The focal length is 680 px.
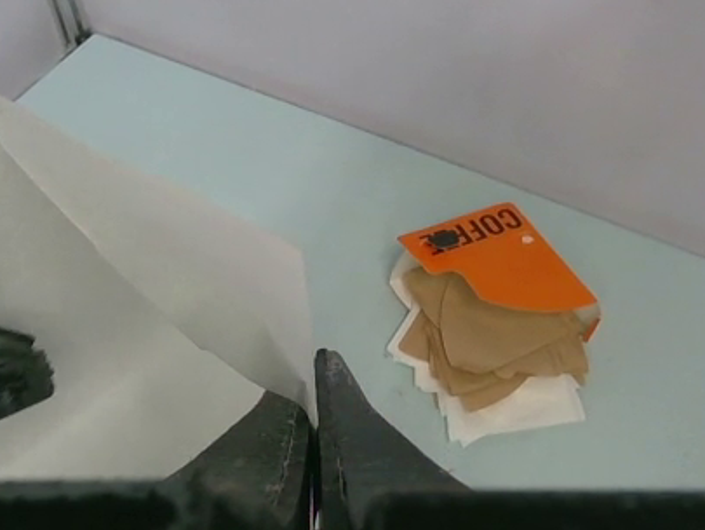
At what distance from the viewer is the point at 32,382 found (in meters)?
0.127

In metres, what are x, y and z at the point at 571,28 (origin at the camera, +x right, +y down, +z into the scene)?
(0.186, -0.200, 0.592)

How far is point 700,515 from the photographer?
0.110ft

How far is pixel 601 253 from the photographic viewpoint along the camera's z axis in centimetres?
68.1

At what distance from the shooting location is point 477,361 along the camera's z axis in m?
0.574

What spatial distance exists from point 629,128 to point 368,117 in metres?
0.273

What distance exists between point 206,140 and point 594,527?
0.761m

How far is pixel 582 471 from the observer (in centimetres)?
54.8

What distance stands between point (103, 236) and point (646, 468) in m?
0.535

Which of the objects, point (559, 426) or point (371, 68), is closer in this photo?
point (559, 426)

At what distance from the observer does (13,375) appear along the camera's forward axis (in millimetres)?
123

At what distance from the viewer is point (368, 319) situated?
2.049 ft

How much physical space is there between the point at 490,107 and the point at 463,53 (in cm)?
6.2

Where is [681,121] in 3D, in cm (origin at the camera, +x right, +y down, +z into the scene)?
(28.5, -12.4, 60.6)

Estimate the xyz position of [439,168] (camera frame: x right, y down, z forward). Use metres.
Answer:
(0.093, -0.104, 0.745)

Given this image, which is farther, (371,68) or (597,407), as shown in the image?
(371,68)

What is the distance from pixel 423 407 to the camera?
575 millimetres

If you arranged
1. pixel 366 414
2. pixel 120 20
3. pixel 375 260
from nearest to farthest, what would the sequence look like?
pixel 366 414 < pixel 375 260 < pixel 120 20

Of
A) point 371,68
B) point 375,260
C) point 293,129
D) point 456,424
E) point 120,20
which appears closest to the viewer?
point 456,424

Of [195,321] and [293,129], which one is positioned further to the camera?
[293,129]

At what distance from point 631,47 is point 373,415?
0.565 meters

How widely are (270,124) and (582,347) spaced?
414 millimetres

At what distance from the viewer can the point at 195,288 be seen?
141 mm
